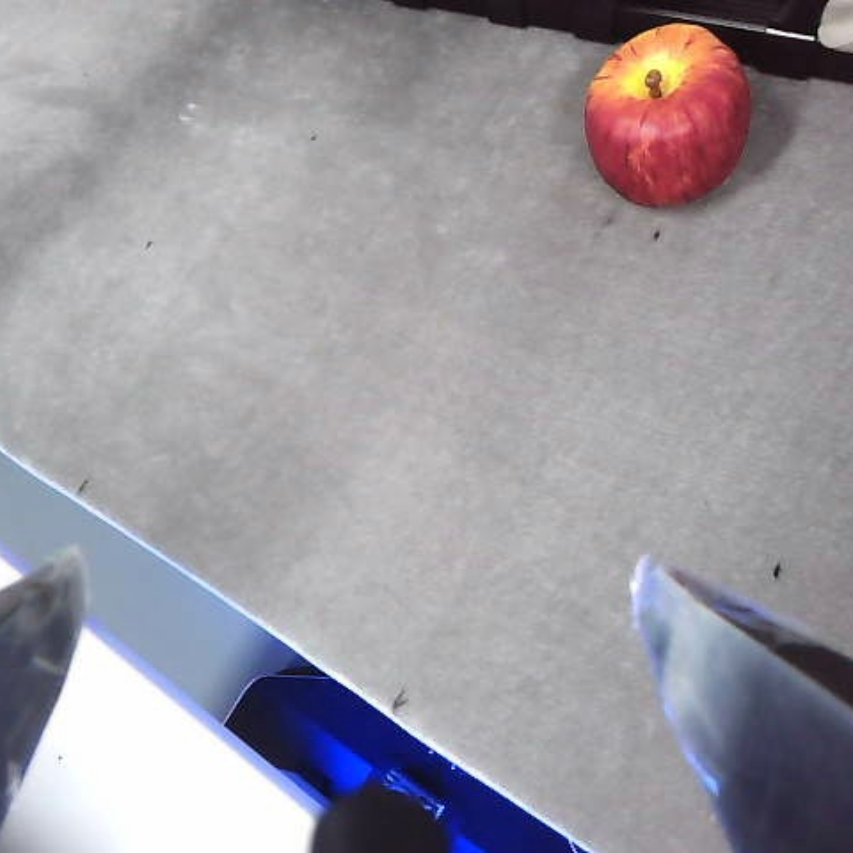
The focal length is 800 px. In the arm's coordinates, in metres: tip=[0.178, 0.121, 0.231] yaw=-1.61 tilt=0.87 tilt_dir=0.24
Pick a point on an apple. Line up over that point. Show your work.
Apple: pixel (669, 96)
Where the gripper would land: (529, 725)
Gap right in the image: about 0.086 m
Gap up in the image: about 0.240 m
Image right, in the arm's axes = (cos(yaw), sin(yaw)) = (cos(-1.61), sin(-1.61)) = (-0.039, -0.999)
Image up, in the arm's axes = (-sin(yaw), cos(yaw)) = (0.999, -0.039)
Move = gap right * image right + gap up * image up = 0.086 * (-0.039, -0.999) + 0.240 * (0.999, -0.039) = (0.236, -0.095) m
New position = tip + move = (0.178, 0.121) + (0.236, -0.095) = (0.414, 0.026) m
Distance to move = sqrt(0.236^2 + (-0.095)^2) = 0.254 m
Lined up already (within 0.02 m)? 0.254 >= 0.02, so no
